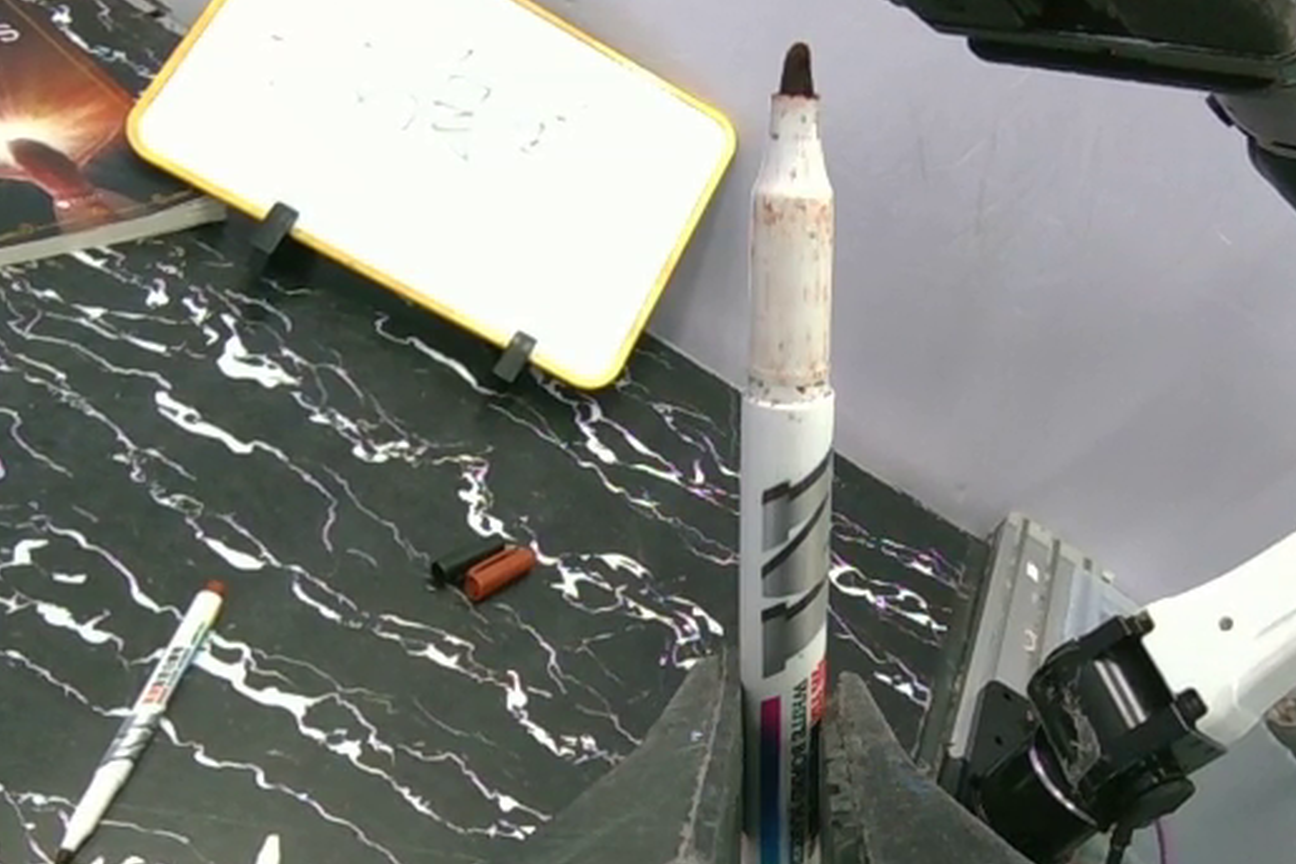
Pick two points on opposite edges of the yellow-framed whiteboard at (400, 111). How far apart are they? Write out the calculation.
True span ~ 29.9 cm
Endpoints: (206, 8), (676, 258)
Apparent span = sqrt((676 - 206)**2 + (258 - 8)**2) = 532 px
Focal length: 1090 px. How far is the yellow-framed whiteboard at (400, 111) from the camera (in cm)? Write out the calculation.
Distance = focal length * true span / apparent span = 1090 * 29.9 / 532 = 61.3 cm
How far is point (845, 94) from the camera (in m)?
0.681
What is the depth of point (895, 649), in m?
0.665
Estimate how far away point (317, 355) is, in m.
0.592
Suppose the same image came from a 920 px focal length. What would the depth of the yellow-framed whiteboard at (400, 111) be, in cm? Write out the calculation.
Distance = focal length * true span / apparent span = 920 * 29.9 / 532 = 51.7 cm
